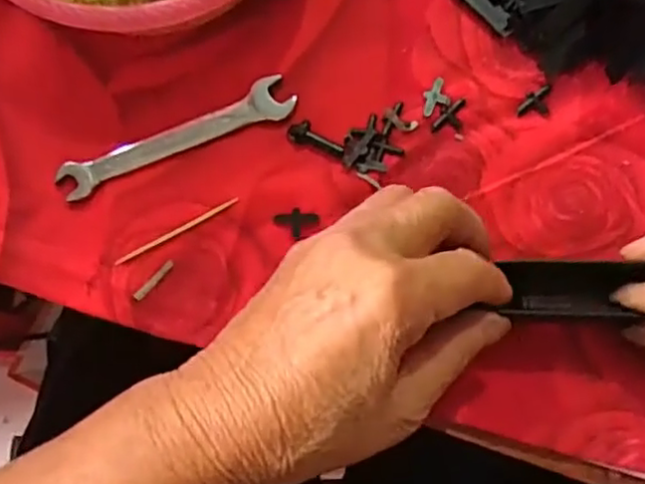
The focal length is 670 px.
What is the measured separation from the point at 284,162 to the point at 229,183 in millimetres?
27

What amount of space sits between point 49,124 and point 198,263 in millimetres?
102

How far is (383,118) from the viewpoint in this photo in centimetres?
32.3

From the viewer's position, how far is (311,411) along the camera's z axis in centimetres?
22.1

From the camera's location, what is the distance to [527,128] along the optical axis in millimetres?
320

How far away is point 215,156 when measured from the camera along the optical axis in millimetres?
321

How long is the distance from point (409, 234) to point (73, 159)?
173mm

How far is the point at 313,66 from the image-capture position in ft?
1.09

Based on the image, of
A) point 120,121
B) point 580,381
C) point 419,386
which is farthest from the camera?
point 120,121

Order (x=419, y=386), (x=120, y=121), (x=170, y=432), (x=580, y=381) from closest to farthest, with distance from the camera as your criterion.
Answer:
(x=170, y=432)
(x=419, y=386)
(x=580, y=381)
(x=120, y=121)

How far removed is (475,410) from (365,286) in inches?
4.19

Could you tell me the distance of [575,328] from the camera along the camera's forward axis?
11.90 inches

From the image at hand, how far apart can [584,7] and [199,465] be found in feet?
0.88

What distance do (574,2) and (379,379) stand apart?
213 mm

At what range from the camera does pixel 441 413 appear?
296mm

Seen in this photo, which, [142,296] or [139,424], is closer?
[139,424]

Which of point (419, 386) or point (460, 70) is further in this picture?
point (460, 70)

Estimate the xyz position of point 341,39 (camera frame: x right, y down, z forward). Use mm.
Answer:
(10, -101, 334)

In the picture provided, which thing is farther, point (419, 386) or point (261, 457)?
point (419, 386)

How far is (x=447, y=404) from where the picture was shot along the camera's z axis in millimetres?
296

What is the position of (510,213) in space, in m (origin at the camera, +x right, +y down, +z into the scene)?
(0.087, -0.013, 0.314)

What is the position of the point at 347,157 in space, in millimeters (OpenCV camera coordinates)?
(12, -40, 319)

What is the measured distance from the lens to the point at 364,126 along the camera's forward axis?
12.71 inches
